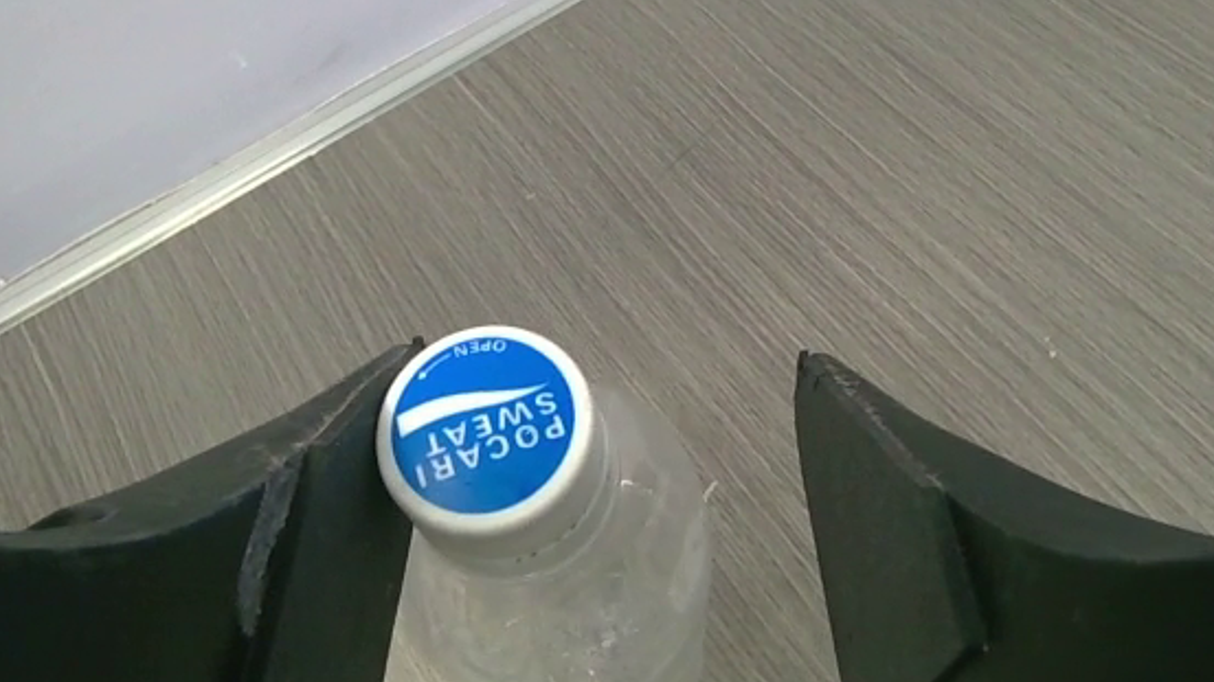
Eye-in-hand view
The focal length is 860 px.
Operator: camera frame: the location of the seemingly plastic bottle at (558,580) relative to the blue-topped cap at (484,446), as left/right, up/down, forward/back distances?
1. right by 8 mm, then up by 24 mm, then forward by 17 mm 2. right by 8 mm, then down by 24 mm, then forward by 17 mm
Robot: 2
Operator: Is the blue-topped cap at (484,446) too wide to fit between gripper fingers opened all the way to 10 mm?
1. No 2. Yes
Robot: 2
